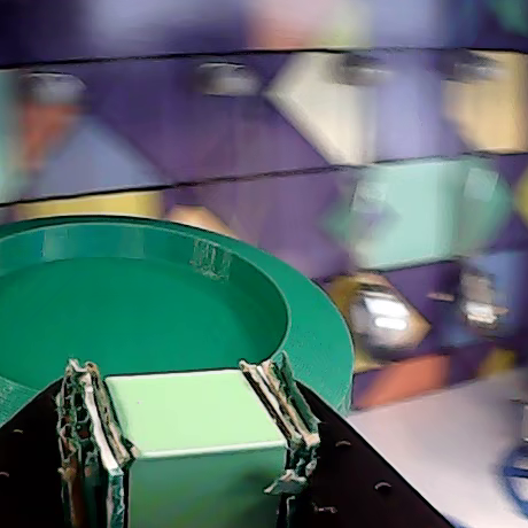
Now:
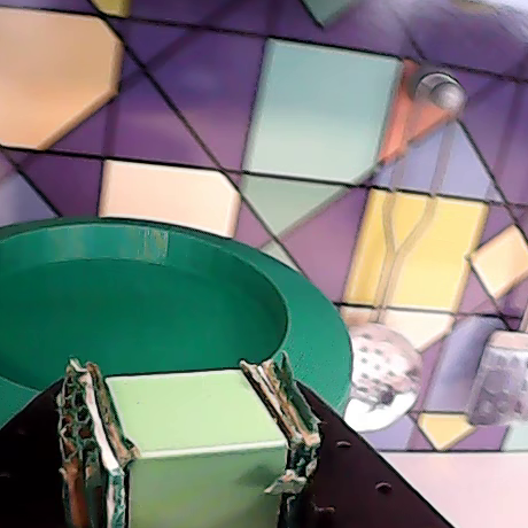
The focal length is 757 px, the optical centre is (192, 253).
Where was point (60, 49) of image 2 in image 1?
out of view
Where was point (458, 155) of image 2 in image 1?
[94, 148]
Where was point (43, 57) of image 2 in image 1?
out of view
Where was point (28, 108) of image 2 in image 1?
out of view
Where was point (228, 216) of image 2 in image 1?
out of view
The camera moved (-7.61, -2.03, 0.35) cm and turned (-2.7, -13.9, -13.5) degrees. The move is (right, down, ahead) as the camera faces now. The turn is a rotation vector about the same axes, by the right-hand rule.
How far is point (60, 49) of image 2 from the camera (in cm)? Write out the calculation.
In image 1: out of view, so can't triangulate
Depth ≈ 33.7 cm
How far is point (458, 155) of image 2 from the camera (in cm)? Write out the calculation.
In image 1: (94, 148)
Lens distortion: too large to triangulate
Depth ≈ 37.2 cm
